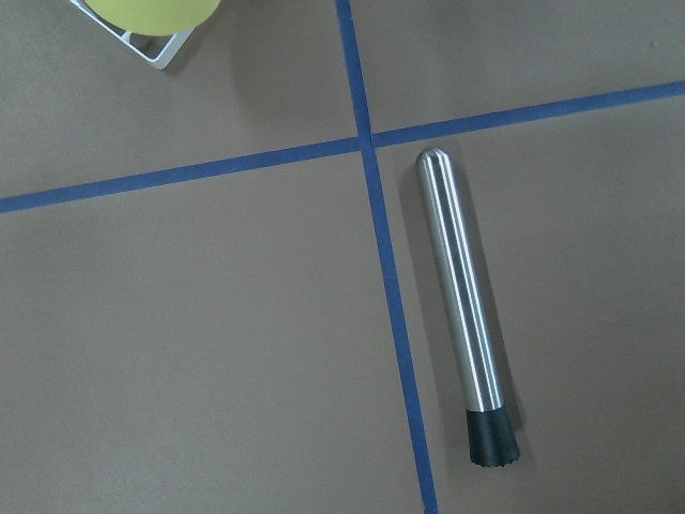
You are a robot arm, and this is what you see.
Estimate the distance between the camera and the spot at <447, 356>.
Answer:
~34.2 cm.
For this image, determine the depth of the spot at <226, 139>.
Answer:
~33.9 cm.
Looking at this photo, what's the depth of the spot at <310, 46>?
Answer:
~33.8 cm.
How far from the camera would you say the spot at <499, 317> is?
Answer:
~34.2 cm.
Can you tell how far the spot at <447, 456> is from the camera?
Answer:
~34.3 cm.
